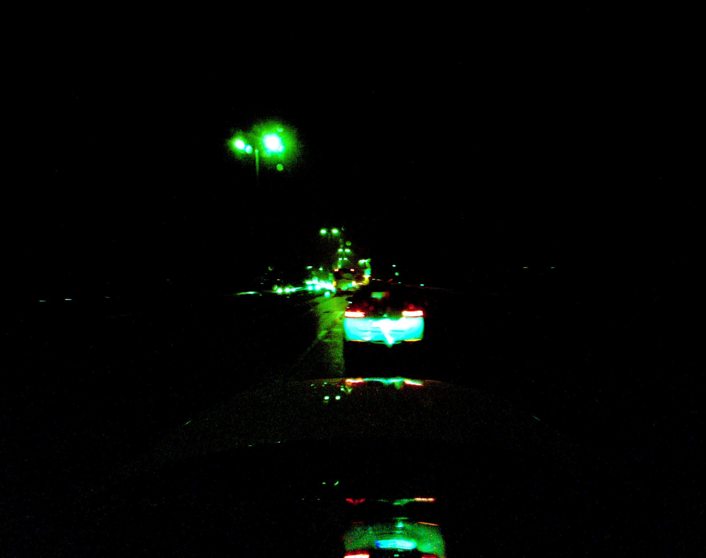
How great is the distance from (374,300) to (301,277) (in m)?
65.9

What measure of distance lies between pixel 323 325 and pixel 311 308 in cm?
582

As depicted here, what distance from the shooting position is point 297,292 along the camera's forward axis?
75.6ft

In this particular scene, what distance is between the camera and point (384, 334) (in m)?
5.07

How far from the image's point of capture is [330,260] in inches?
1795

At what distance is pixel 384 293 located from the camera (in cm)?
528

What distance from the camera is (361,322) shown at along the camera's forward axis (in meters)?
5.18

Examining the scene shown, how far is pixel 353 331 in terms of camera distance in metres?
5.16

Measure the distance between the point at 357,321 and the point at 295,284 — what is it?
217ft

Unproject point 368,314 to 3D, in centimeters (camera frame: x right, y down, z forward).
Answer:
(21, 71, 518)

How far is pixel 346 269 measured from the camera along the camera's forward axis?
3162 cm

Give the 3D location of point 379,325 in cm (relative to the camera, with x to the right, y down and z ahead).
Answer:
(41, 92, 510)

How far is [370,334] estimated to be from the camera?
5135mm

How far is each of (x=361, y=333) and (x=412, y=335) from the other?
100 centimetres

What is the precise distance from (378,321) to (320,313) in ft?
25.6

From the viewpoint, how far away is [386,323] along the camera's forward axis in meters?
5.11

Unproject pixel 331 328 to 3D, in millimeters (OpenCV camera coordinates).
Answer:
(-849, 1640, 8574)
